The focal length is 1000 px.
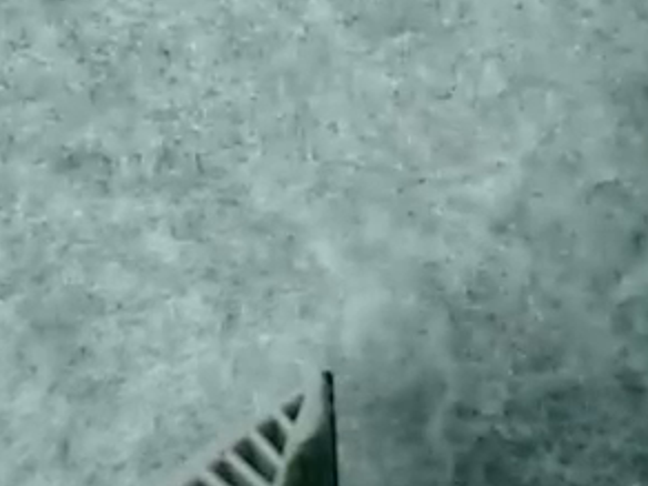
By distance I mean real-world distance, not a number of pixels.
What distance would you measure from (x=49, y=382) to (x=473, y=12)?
0.265ft

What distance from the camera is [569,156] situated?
14.4cm

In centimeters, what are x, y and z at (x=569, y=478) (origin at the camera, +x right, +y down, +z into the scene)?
(3.4, 3.2, 13.4)

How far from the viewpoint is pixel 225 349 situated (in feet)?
0.468

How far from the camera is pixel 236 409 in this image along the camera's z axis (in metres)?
0.140

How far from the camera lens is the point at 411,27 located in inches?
5.91

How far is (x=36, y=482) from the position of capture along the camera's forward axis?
0.462 ft

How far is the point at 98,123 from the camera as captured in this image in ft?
0.497

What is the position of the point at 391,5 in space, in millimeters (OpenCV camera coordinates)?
(10, -35, 151)

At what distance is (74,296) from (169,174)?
0.071 feet

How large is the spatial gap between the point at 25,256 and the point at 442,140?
0.061 meters

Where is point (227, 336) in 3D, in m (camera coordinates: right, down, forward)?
(-0.013, 0.013, 0.143)

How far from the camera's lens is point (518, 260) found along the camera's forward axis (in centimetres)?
14.1

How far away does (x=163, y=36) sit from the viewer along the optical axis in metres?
0.153

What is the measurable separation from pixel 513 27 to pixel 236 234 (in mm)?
51

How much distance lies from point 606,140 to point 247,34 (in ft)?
0.181

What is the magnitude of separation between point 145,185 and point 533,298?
0.058 metres

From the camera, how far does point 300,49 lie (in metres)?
0.151
